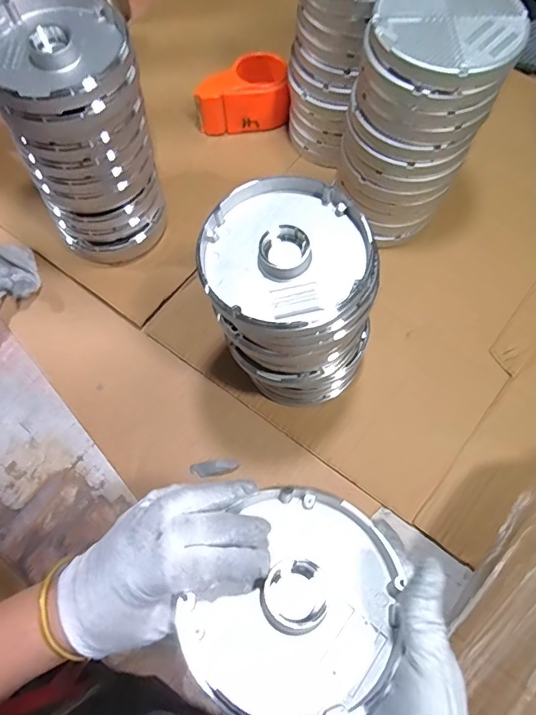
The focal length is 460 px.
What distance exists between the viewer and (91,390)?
557mm

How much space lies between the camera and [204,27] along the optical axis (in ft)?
2.507

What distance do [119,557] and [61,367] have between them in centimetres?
35.3

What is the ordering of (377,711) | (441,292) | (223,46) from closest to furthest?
(377,711) → (441,292) → (223,46)

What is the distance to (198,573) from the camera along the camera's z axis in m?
0.261

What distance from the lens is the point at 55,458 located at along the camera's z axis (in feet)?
1.732

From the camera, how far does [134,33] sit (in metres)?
0.743

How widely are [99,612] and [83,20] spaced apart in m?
0.503

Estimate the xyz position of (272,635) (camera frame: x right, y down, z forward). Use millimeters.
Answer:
(5, 279, 445)

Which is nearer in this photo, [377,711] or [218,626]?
[377,711]

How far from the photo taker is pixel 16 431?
0.541 meters

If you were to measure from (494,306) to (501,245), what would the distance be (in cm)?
8.7

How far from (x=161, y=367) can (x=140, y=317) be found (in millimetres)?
72

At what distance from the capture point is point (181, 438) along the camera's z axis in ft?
1.738

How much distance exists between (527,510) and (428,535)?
0.411ft

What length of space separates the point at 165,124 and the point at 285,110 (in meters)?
0.169

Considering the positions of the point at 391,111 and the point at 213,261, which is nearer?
the point at 213,261

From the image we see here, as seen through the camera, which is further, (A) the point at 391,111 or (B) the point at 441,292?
(B) the point at 441,292

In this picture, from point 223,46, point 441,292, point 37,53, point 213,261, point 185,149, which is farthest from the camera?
point 223,46

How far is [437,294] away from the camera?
566 millimetres

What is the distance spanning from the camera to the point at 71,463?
1.724ft

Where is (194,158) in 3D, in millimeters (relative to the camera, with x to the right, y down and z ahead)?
(-103, -277, 665)

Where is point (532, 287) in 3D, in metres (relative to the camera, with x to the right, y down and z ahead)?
(0.330, -0.087, 0.564)
